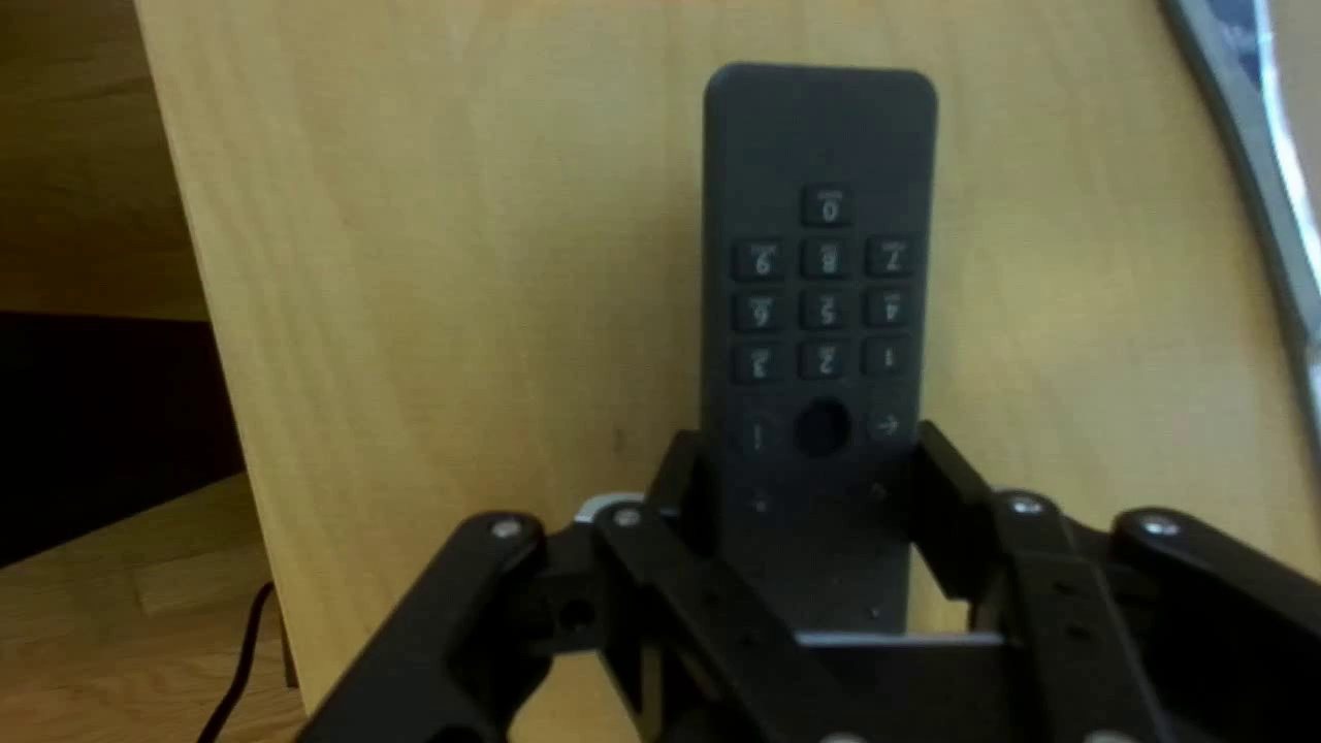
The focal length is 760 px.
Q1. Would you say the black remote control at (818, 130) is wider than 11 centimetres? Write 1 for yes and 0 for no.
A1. 0

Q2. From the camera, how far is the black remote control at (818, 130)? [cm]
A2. approx. 13.8 centimetres

